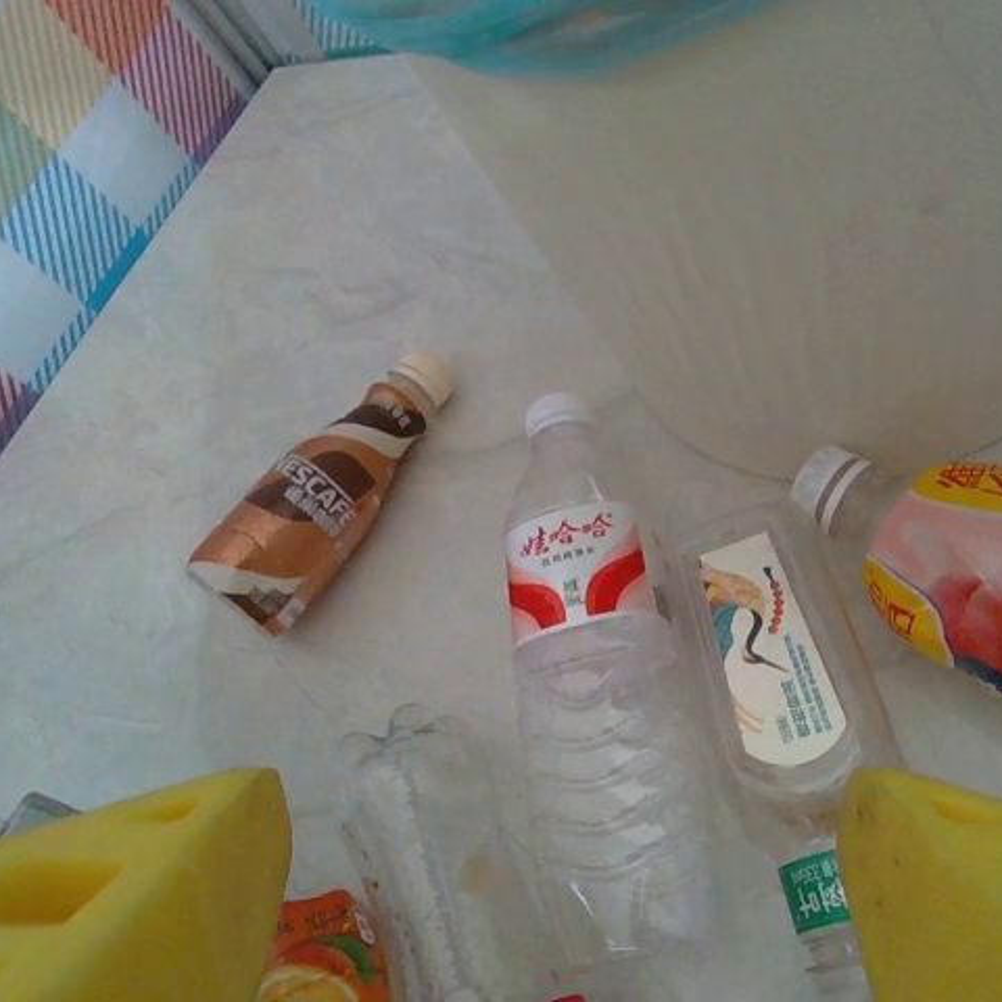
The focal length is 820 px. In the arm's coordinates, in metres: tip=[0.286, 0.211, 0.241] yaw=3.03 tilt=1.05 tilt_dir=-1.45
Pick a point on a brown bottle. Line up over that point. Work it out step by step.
Brown bottle: pixel (295, 531)
Spot straight below the gripper: (801, 928)
Error right in the picture ≈ -0.207 m
Error up in the picture ≈ 0.174 m
Picture right, in the arm's axes = (cos(yaw), sin(yaw)) = (cos(3.03), sin(3.03)) = (-0.994, 0.111)
Picture up, in the arm's axes = (-sin(yaw), cos(yaw)) = (-0.111, -0.994)
Move = error right × picture right + error up × picture up = -0.207 × (-0.994, 0.111) + 0.174 × (-0.111, -0.994) = (0.186, -0.196) m
New position = tip + move = (0.286, 0.211) + (0.186, -0.196) = (0.472, 0.015) m
Length of the move = √(0.186² + (-0.196)²) = 0.270 m
Lined up already (within 0.02 m)? 0.270 ≥ 0.02, so no
